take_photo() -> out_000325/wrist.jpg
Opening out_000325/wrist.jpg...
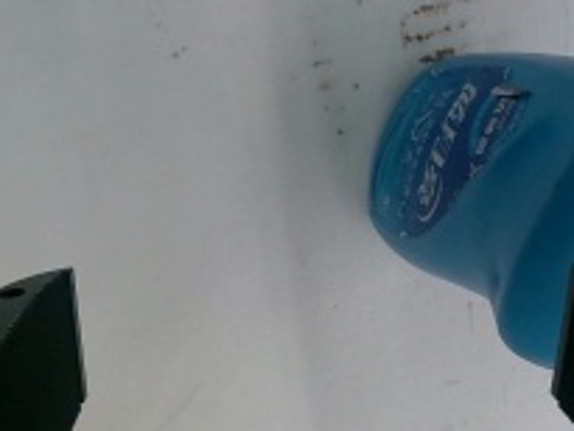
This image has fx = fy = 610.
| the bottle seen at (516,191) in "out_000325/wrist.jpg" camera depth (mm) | 166 |
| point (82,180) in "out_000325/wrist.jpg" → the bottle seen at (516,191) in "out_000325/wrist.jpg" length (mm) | 195 |
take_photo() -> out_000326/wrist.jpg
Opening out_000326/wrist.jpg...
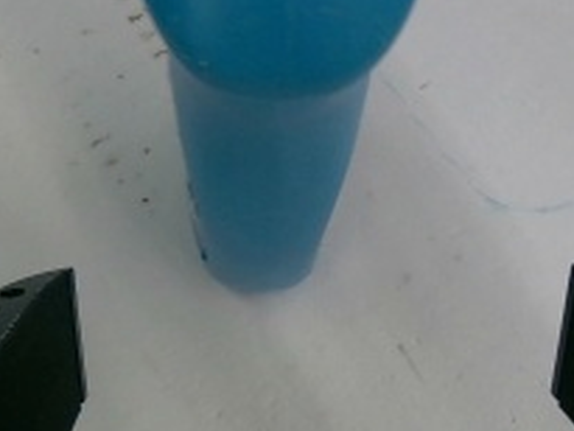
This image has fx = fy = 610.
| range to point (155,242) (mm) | 231 |
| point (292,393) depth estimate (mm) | 214 |
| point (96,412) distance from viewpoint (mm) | 207 |
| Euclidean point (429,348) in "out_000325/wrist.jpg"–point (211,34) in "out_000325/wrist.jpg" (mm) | 191 |
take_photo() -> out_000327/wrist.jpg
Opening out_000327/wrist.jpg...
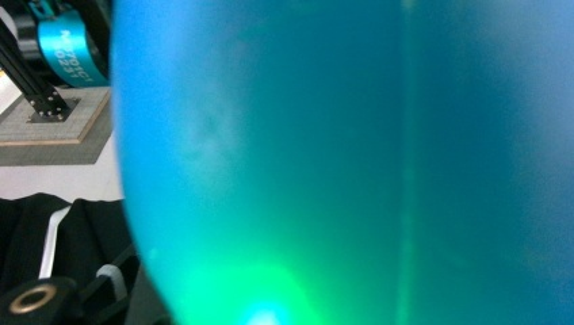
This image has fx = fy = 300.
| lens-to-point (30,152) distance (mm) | 1345 |
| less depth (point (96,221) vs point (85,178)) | point (96,221) |
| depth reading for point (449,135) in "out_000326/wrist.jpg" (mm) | 257 |
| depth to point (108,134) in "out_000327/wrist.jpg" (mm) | 1414 |
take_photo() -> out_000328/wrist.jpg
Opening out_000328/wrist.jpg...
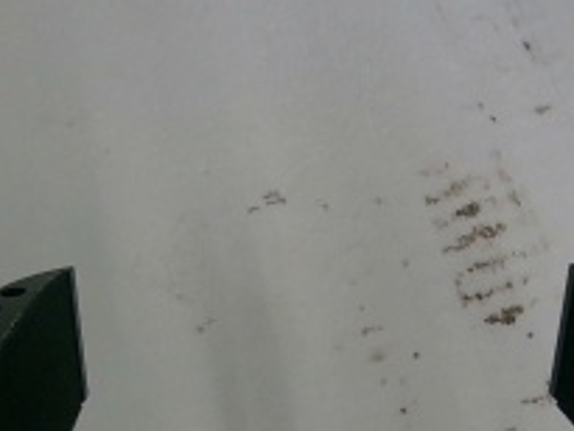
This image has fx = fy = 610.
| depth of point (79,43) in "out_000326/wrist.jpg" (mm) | 261 |
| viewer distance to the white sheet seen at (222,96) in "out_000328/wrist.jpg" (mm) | 261 |
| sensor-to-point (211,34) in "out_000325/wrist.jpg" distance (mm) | 276 |
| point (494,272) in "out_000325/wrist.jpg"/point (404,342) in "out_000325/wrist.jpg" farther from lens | point (404,342) in "out_000325/wrist.jpg" |
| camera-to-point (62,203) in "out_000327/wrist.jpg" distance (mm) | 383 |
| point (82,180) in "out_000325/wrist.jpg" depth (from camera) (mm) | 282 |
